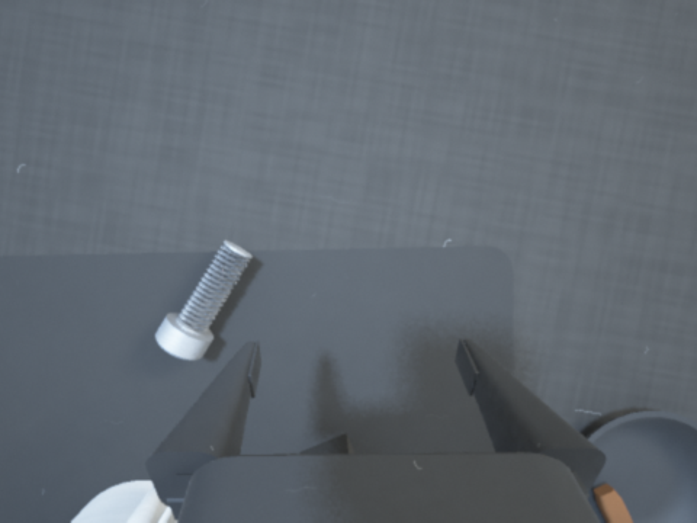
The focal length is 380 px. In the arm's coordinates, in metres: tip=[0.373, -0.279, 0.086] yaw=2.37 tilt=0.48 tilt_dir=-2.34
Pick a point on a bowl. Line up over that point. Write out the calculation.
Bowl: at (665, 469)
Going straight down, the gripper lands at: (346, 311)
Error right in the image ≈ 0.165 m
Error up in the image ≈ -0.084 m
Image right, in the arm's axes = (cos(yaw), sin(yaw)) = (cos(2.37), sin(2.37)) = (-0.717, 0.697)
Image up, in the arm's axes = (-sin(yaw), cos(yaw)) = (-0.697, -0.717)
Move = error right × image right + error up × image up = 0.165 × (-0.717, 0.697) + (-0.084) × (-0.697, -0.717) = (-0.060, 0.175) m
New position = tip + move = (0.373, -0.279) + (-0.060, 0.175) = (0.313, -0.104) m
Distance to move = √((-0.060)² + 0.175²) = 0.185 m
Already lined up (within 0.02 m)? 0.185 ≥ 0.02, so no
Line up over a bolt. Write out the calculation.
Bolt: at (202, 305)
Going straight down, the gripper lands at: (346, 311)
Error right in the image ≈ -0.069 m
Error up in the image ≈ 0.006 m
Image right, in the arm's axes = (cos(yaw), sin(yaw)) = (cos(2.37), sin(2.37)) = (-0.717, 0.697)
Image up, in the arm's axes = (-sin(yaw), cos(yaw)) = (-0.697, -0.717)
Move = error right × image right + error up × image up = -0.069 × (-0.717, 0.697) + 0.006 × (-0.697, -0.717) = (0.045, -0.052) m
New position = tip + move = (0.373, -0.279) + (0.045, -0.052) = (0.418, -0.331) m
Distance to move = √(0.045² + (-0.052)²) = 0.069 m
Already lined up (within 0.02 m)? 0.069 ≥ 0.02, so no
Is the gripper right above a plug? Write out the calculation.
Plug: at (612, 504)
Going straight down, the gripper lands at: (346, 311)
Error right in the image ≈ 0.130 m
Error up in the image ≈ -0.094 m
Image right, in the arm's axes = (cos(yaw), sin(yaw)) = (cos(2.37), sin(2.37)) = (-0.717, 0.697)
Image up, in the arm's axes = (-sin(yaw), cos(yaw)) = (-0.697, -0.717)
Move = error right × image right + error up × image up = 0.130 × (-0.717, 0.697) + (-0.094) × (-0.697, -0.717) = (-0.028, 0.158) m
New position = tip + move = (0.373, -0.279) + (-0.028, 0.158) = (0.345, -0.121) m
Distance to move = √((-0.028)² + 0.158²) = 0.160 m
Lined up (within 0.02 m)? 0.160 ≥ 0.02, so no
